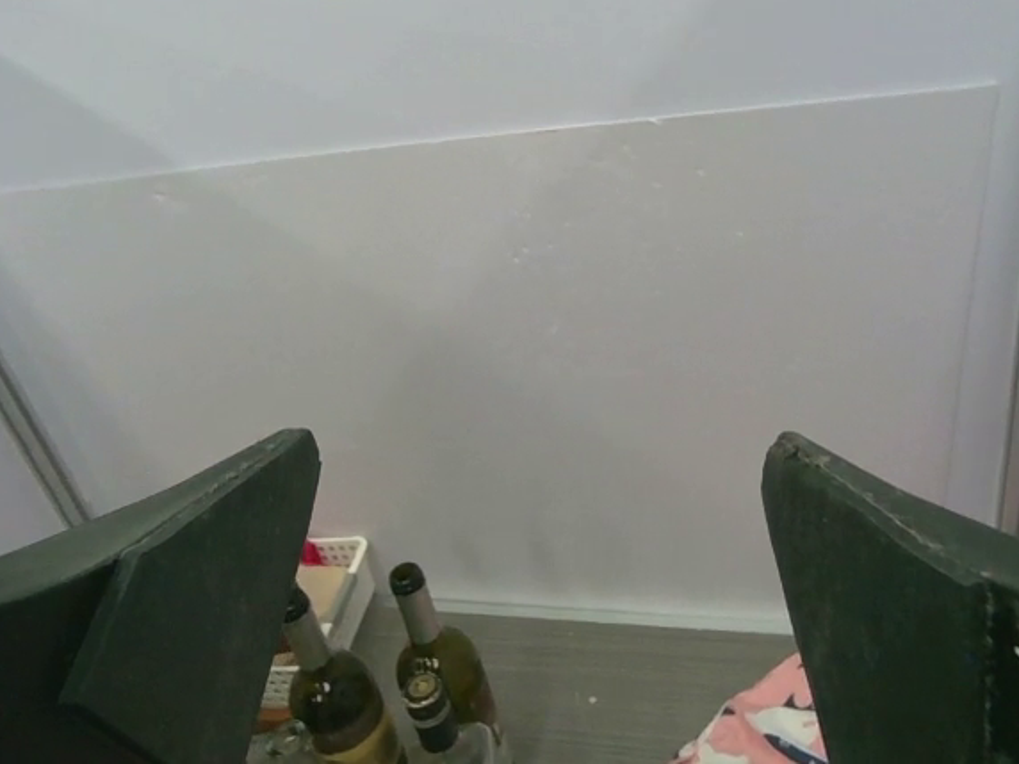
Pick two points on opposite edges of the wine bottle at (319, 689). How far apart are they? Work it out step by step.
True span ≈ 6.9 cm
Edges: (290, 704), (366, 666)
Apparent span = sqrt((366 - 290)^2 + (704 - 666)^2) = 85 px
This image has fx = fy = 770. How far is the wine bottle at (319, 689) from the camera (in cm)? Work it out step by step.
Distance from the camera = focal length * true span / apparent span = 770 * 6.9 / 85 = 62.5 cm
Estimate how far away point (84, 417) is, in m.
1.029
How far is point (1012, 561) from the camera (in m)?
0.079
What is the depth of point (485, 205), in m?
0.736
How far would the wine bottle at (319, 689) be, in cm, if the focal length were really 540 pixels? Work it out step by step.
Distance from the camera = focal length * true span / apparent span = 540 * 6.9 / 85 = 43.8 cm
